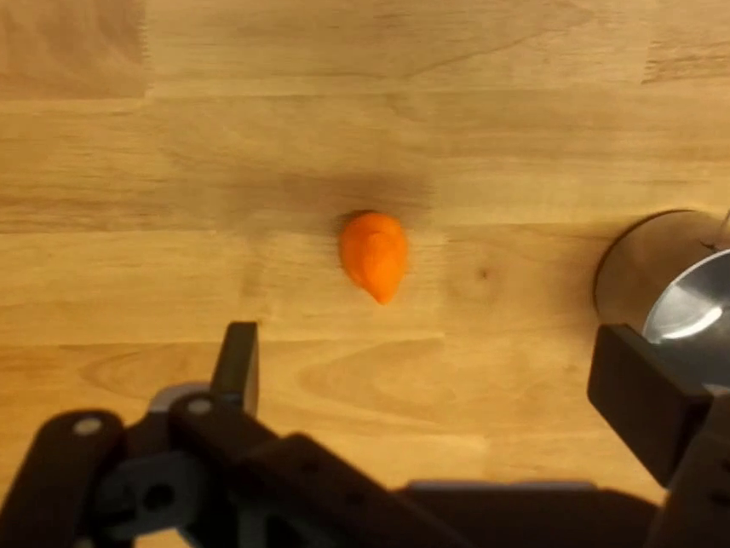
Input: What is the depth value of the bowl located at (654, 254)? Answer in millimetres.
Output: 350 mm.
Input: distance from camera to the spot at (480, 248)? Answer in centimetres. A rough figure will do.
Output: Maybe 38 cm.
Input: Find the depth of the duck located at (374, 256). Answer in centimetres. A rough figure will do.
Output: Depth: 34 cm.
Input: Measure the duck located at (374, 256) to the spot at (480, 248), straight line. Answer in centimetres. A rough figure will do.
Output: 8 cm
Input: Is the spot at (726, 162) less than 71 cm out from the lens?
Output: Yes.
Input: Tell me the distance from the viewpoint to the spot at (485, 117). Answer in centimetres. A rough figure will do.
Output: Somewhere near 35 cm.
